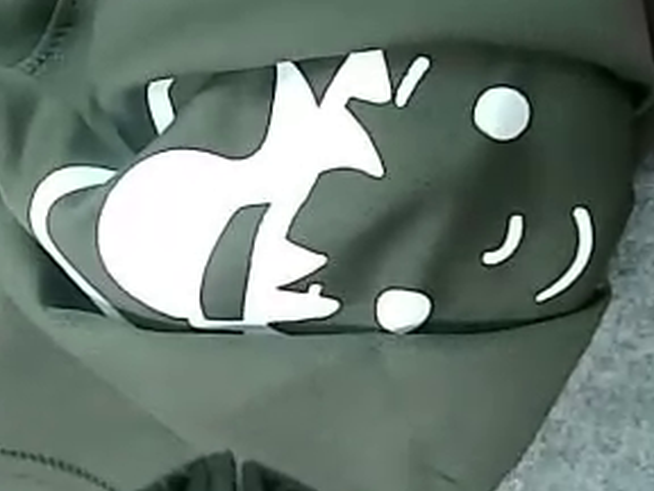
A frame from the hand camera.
Straight-line distance, the spot at pixel (35,201) to the spot at pixel (200,196)? I need it in cm. No need to be exact. About 3 centimetres.
What's the camera depth reading for the spot at pixel (598,87)? I need it in cm. No need to be exact. 19 centimetres from the camera.
How far does the spot at pixel (35,276) lie from the point of view of this shot? I need it in cm. No need to be exact. Maybe 20 centimetres.
